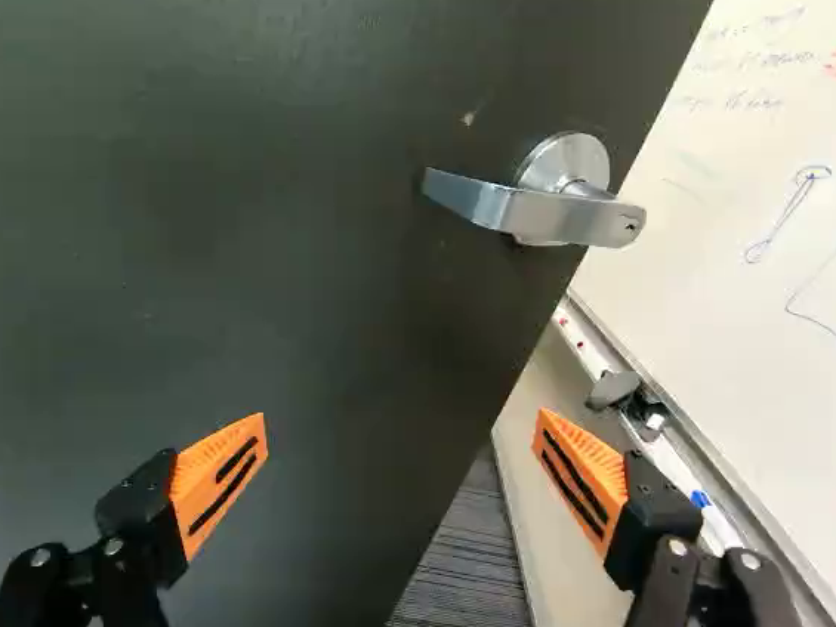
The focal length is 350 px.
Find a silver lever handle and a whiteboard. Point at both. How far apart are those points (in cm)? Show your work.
Silver lever handle: pixel (561, 204), depth ≈ 17.8 cm
Whiteboard: pixel (728, 300), depth ≈ 51.1 cm
Offset in the image plane ≈ 40.9 cm
Depth offset = 51.1 - 17.8 = 33.3 cm
Distance = √(offset in the image plane² + depth offset²) = √(40.9² + 33.3²) = 52.7 cm
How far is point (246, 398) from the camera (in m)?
0.26
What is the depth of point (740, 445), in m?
0.46
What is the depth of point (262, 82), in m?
0.17
